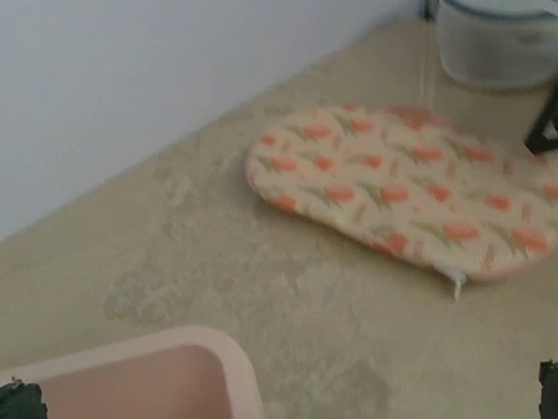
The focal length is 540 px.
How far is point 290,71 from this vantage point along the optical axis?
0.759 m

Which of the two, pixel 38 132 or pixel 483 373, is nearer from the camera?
pixel 483 373

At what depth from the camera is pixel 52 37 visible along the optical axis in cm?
50.8

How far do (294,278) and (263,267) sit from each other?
0.033m

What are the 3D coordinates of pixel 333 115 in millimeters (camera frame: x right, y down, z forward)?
(59, -103, 588)

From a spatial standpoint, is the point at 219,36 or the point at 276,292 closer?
the point at 276,292

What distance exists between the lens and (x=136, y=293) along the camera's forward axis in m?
0.482

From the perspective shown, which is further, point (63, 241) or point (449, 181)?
point (63, 241)

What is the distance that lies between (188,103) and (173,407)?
453 mm

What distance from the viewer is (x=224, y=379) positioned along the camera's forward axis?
242 mm

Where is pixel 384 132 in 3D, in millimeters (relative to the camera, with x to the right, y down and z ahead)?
(108, -79, 547)

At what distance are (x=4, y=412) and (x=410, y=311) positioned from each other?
15.12 inches

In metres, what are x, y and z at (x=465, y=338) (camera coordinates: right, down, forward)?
(0.143, 0.099, 0.407)

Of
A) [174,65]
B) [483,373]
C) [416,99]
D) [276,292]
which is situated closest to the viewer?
[483,373]

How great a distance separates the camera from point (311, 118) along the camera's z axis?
59.0 cm

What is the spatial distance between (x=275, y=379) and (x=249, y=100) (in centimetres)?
42.4

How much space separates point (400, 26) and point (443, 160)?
420 mm

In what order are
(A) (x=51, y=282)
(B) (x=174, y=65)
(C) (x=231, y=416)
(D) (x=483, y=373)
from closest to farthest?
(C) (x=231, y=416) → (D) (x=483, y=373) → (A) (x=51, y=282) → (B) (x=174, y=65)

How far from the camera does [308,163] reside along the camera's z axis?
536mm

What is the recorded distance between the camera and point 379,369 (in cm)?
39.7

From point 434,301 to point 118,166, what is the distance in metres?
0.387

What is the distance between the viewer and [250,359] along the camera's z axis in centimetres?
41.6

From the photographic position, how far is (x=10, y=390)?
8.6 centimetres
